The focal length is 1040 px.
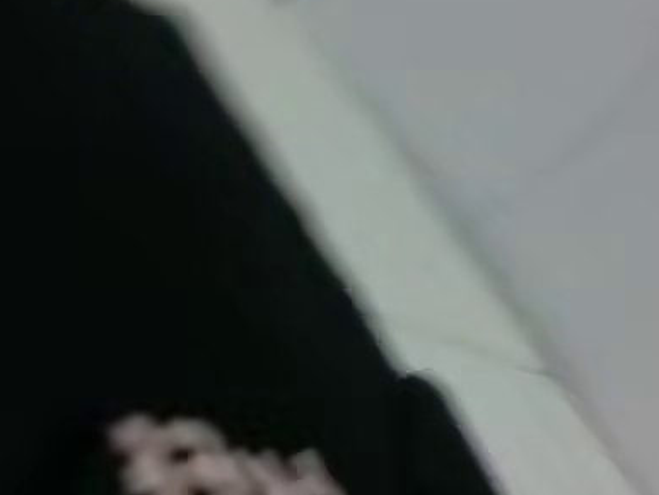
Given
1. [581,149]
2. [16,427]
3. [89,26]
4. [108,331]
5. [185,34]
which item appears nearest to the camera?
[16,427]

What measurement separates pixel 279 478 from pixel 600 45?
694 mm

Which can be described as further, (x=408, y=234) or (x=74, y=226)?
(x=408, y=234)

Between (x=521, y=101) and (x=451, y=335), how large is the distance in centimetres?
32.1

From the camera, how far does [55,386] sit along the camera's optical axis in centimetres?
37.6

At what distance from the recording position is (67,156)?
1.694ft

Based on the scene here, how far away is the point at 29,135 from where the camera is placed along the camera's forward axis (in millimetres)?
499

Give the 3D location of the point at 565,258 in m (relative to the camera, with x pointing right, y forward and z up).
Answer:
(0.225, 1.006, -0.011)

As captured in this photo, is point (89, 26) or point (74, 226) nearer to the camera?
point (74, 226)

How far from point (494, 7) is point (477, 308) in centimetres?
32.6

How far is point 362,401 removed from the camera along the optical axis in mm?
590

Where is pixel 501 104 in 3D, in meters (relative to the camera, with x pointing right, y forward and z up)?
(0.173, 1.062, 0.144)

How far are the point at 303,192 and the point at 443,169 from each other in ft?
1.083

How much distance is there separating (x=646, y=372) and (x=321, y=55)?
49.6cm

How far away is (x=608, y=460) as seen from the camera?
3.122ft

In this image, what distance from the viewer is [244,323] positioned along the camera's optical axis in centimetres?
54.3

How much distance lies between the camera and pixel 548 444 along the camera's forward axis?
2.738 feet

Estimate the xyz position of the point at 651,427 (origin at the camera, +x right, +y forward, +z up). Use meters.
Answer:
(0.286, 0.942, -0.161)

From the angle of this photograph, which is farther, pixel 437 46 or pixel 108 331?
pixel 437 46

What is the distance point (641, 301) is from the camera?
96.5 centimetres

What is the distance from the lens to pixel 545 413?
0.892 metres

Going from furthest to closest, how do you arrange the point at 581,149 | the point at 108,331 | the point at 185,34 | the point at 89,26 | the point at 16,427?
the point at 581,149
the point at 185,34
the point at 89,26
the point at 108,331
the point at 16,427

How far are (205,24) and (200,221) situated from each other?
1.185 feet
